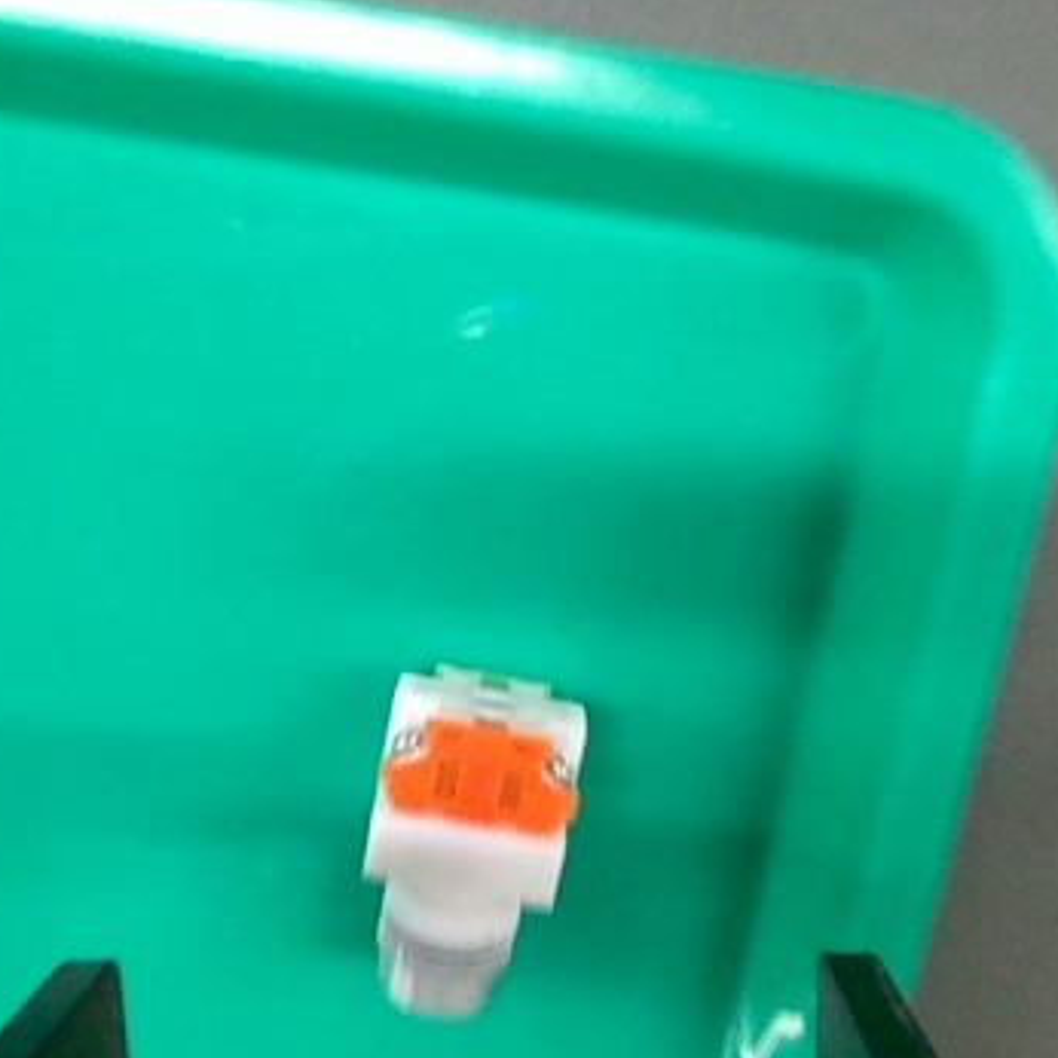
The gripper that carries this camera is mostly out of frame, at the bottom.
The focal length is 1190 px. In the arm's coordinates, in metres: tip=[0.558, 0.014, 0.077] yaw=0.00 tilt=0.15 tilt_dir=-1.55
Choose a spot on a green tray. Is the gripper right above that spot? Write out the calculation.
Green tray: at (25, 454)
Spot straight below the gripper: (493, 850)
Error right in the picture ≈ -0.089 m
Error up in the picture ≈ 0.072 m
Picture right, in the arm's axes = (cos(yaw), sin(yaw)) = (cos(0.00), sin(0.00)) = (1.000, 0.000)
Picture up, in the arm's axes = (-sin(yaw), cos(yaw)) = (0.000, 1.000)
Move = error right · picture right + error up · picture up = -0.089 · (1.000, 0.000) + 0.072 · (0.000, 1.000) = (-0.089, 0.072) m
New position = tip + move = (0.558, 0.014) + (-0.089, 0.072) = (0.469, 0.086) m
Length of the move = √((-0.089)² + 0.072²) = 0.114 m
Lined up (within 0.02 m)? 0.114 ≥ 0.02, so no
